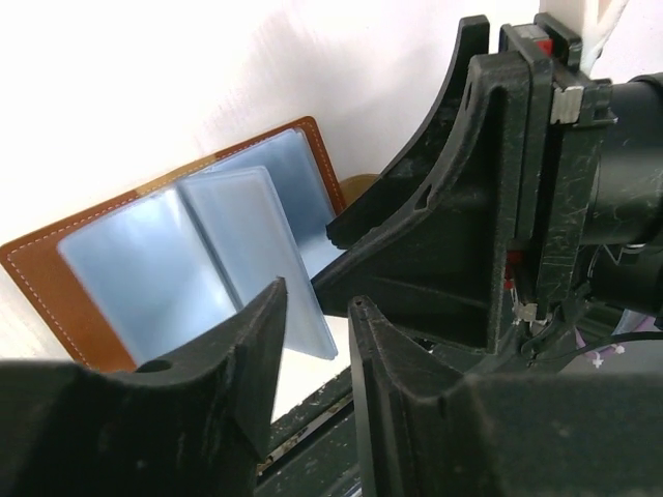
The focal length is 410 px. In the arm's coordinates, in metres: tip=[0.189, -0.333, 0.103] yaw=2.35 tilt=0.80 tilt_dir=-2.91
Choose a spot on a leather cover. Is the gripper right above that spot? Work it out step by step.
Leather cover: pixel (31, 259)
Spot straight below the gripper: (287, 284)
Gap right in the picture ≈ -0.098 m
Gap up in the picture ≈ 0.011 m
Picture right, in the arm's axes = (cos(yaw), sin(yaw)) = (cos(2.35), sin(2.35)) = (-0.703, 0.711)
Picture up, in the arm's axes = (-sin(yaw), cos(yaw)) = (-0.711, -0.703)
Move = gap right * picture right + gap up * picture up = -0.098 * (-0.703, 0.711) + 0.011 * (-0.711, -0.703) = (0.061, -0.077) m
New position = tip + move = (0.189, -0.333) + (0.061, -0.077) = (0.250, -0.410) m
Length of the move = sqrt(0.061^2 + (-0.077)^2) = 0.098 m
Lined up (within 0.02 m)? 0.098 >= 0.02, so no
